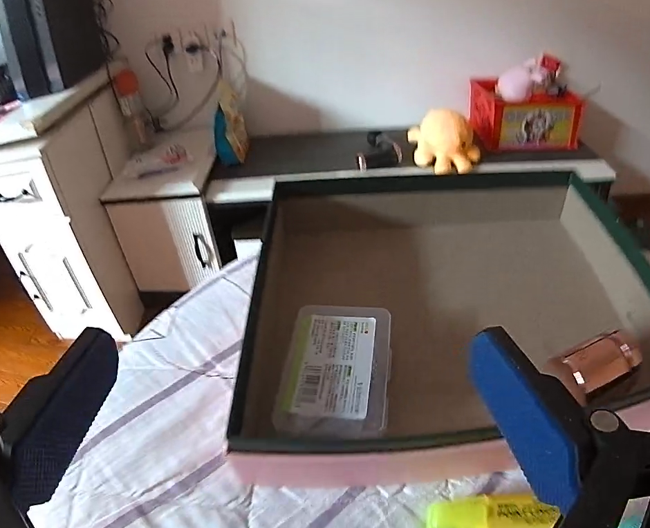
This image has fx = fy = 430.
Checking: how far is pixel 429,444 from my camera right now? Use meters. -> Roughly 0.177 meters.
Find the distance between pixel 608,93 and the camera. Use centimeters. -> Around 120.3 centimeters.
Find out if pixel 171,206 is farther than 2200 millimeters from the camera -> no
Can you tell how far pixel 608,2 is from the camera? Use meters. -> Approximately 0.996 meters.
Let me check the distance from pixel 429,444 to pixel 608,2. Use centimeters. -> My estimate is 154.8 centimeters.
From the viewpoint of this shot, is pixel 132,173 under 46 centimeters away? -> no
